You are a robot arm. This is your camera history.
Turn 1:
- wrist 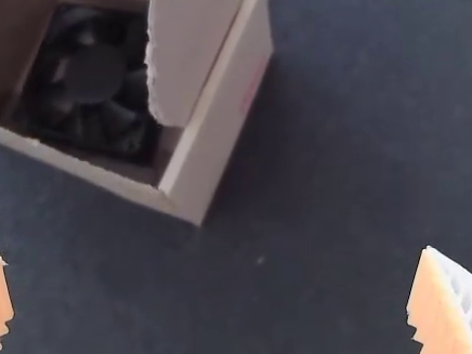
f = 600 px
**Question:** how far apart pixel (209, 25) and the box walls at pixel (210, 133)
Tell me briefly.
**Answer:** Roughly 6.0 cm.

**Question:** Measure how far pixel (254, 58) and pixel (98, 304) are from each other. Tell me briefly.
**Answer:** It's about 17.8 cm.

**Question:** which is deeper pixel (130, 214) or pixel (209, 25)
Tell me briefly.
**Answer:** Pixel (130, 214) lies farther out.

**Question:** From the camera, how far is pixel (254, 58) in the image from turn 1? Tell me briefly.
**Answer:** Roughly 34.5 cm from the viewpoint.

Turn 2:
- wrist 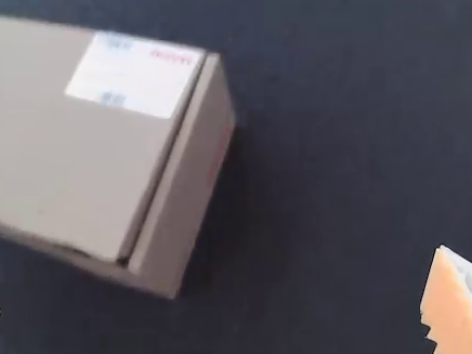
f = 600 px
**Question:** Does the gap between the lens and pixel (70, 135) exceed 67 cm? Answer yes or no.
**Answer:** No.

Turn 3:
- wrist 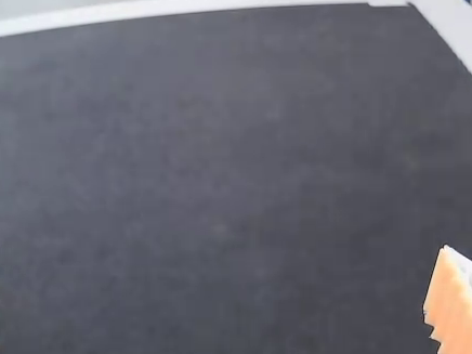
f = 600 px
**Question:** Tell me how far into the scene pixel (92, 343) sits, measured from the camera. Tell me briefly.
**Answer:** The depth is 34.6 cm.

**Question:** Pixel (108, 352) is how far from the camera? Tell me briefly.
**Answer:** 33.9 cm from the camera.

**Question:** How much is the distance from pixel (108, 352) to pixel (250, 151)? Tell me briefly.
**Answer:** Looks like 25.2 cm.

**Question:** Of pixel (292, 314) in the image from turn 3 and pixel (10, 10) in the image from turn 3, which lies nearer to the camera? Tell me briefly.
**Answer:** Pixel (292, 314) in the image from turn 3 is closer.

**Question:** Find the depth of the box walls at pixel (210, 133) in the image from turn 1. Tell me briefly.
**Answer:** That's 31.2 cm.

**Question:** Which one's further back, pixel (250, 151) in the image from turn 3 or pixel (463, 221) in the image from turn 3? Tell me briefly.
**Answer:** Pixel (250, 151) in the image from turn 3 is farther.

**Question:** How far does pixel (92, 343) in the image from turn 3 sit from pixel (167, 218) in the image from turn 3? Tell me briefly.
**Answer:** The distance is about 13.7 cm.

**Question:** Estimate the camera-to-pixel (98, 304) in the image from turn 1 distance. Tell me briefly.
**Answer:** Estimated at 35.9 cm.

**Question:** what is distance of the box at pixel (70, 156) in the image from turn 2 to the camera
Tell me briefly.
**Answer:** It's about 31.2 cm away.

